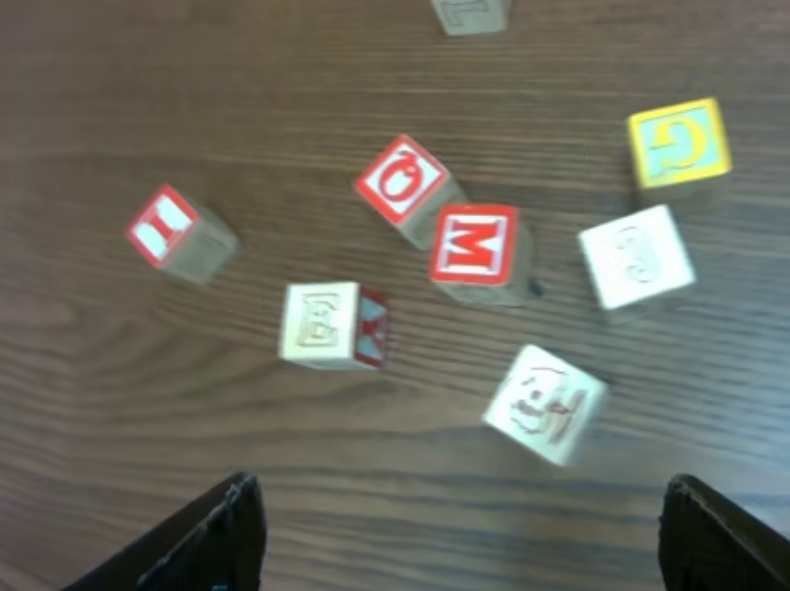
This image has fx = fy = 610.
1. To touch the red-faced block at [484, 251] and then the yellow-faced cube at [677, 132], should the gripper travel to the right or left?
Right
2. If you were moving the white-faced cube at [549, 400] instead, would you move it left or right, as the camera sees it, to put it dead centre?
Left
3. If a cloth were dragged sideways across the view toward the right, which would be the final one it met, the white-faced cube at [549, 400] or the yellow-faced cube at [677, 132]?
The yellow-faced cube
